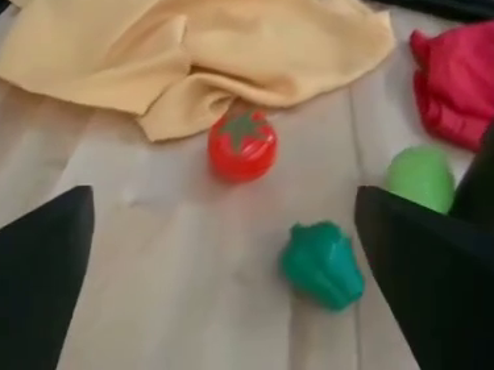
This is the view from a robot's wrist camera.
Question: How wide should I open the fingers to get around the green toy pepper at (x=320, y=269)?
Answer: About 0.043 m.

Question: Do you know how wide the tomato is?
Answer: About 0.050 m.

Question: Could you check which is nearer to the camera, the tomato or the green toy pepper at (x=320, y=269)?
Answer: The green toy pepper.

